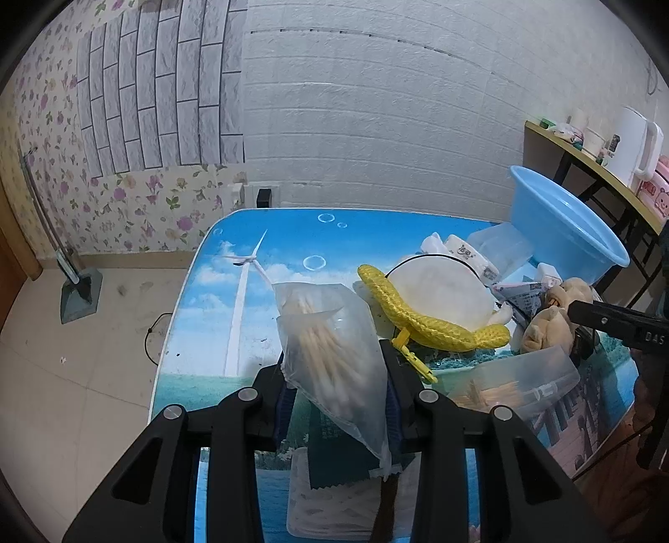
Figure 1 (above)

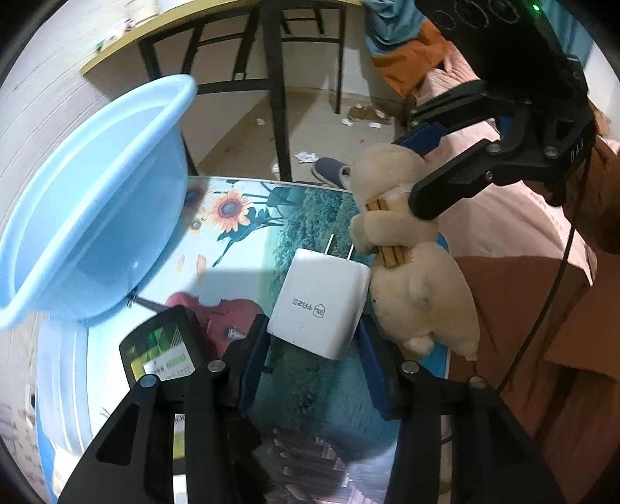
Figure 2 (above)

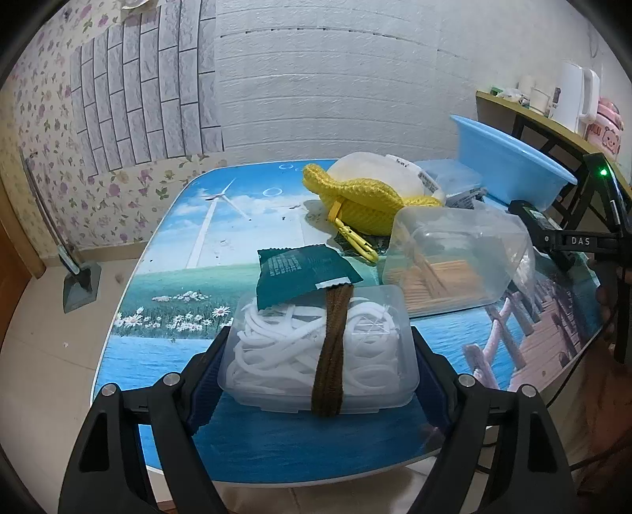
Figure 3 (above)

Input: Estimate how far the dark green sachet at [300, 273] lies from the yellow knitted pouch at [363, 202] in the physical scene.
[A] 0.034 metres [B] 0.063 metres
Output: [B]
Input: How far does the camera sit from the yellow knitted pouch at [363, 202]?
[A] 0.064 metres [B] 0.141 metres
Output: [B]
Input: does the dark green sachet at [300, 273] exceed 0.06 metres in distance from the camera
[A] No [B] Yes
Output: [B]
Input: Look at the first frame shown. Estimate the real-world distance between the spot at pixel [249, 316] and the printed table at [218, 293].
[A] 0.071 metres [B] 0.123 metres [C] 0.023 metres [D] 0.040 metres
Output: [D]
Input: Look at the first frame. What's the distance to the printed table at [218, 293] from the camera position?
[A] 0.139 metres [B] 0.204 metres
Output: [B]
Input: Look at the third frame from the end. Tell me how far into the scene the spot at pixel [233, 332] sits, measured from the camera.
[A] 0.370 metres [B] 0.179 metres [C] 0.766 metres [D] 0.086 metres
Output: [B]
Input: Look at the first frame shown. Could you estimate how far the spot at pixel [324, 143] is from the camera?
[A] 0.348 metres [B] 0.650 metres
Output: [B]
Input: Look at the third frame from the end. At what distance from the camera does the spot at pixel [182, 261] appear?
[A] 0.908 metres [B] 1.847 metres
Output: [A]
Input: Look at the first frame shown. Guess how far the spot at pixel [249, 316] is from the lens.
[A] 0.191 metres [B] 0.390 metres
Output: [A]
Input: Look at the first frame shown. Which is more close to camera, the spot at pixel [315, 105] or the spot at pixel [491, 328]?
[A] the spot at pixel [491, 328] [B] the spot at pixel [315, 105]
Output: [A]
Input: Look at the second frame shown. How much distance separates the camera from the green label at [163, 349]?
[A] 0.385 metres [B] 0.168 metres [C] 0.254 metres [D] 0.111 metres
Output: [D]
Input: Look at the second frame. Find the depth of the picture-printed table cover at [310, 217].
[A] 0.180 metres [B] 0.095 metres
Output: [A]
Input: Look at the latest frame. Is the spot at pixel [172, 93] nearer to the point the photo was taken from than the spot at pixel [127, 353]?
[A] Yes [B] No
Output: [B]
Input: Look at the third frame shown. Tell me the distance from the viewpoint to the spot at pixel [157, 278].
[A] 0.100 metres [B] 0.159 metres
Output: [B]
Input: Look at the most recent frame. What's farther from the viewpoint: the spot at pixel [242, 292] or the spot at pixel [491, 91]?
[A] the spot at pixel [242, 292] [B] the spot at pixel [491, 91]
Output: [B]
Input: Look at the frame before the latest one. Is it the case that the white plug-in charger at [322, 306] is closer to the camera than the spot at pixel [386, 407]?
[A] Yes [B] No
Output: [B]
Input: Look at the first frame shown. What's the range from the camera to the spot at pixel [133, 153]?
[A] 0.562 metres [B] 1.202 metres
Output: [A]
